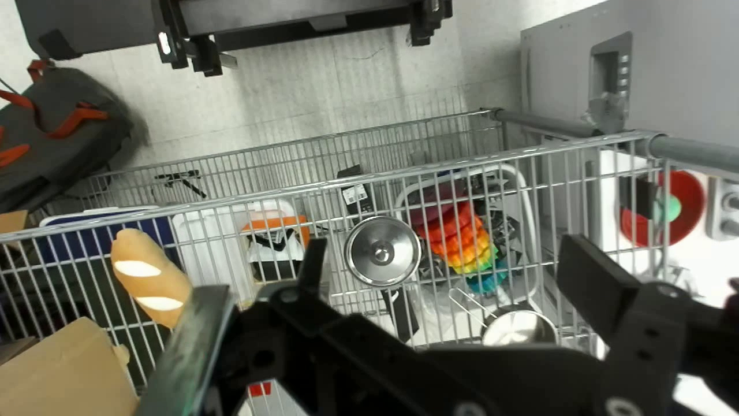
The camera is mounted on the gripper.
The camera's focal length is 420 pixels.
how much farther is the point at 381,164 compared to the point at 515,371
(in centimeters) Round it. Leave out the unit.
Answer: 109
I want to know how far the point at 471,19 is from the camera. (in centimeters) Round it. Leave out the unit.
Answer: 110
dist the point at 471,19 to the point at 140,56, in centimeters? Round it. Leave out the unit.
Answer: 90
I'd like the distance from the camera to the point at 140,56. (in centimeters) Round it. Leave out the unit.
Answer: 116
Say how far the point at 381,84 is from the point at 381,164. (in centimeters) Round it. Leave out the unit.
Answer: 22
please estimate depth for the point at 323,160
(in centimeters) Round it. Leave out the unit.
Answer: 118
